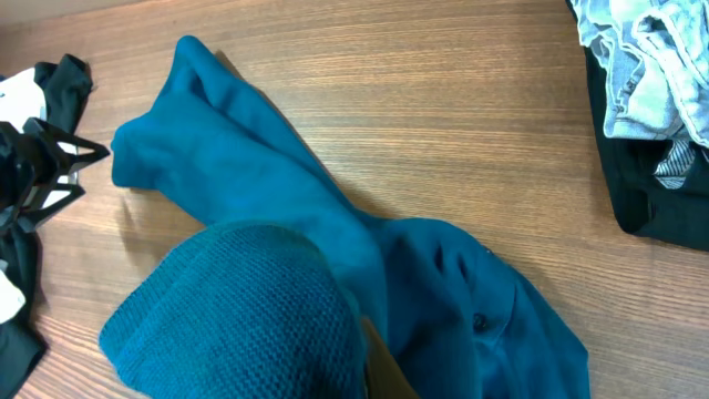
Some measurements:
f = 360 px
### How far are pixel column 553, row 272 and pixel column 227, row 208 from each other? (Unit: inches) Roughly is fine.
13 inches.

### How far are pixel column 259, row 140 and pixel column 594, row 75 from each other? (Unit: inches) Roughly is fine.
13 inches.

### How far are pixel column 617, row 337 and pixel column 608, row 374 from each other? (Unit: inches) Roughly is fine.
1 inch.

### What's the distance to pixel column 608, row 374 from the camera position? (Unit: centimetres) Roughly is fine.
26 centimetres.

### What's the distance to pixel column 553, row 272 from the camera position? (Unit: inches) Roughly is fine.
11 inches.

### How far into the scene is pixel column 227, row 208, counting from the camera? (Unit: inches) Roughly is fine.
16 inches.

